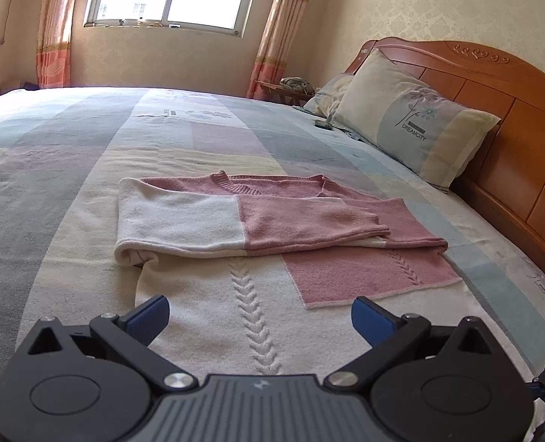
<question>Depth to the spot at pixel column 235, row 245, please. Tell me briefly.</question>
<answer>About 0.29 m from the camera.</answer>
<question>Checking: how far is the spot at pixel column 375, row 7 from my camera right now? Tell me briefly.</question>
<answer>It's 1.48 m away.</answer>
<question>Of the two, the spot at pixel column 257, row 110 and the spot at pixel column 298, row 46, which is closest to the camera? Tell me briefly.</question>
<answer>The spot at pixel column 257, row 110.</answer>
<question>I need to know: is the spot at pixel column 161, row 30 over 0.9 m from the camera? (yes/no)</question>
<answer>yes</answer>
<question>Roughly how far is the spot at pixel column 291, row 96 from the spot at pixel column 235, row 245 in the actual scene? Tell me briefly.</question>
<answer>Roughly 1.79 m in a straight line.</answer>
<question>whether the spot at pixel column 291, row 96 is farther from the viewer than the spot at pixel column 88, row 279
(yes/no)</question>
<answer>yes</answer>
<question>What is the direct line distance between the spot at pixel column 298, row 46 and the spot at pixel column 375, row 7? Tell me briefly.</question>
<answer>0.89 m</answer>
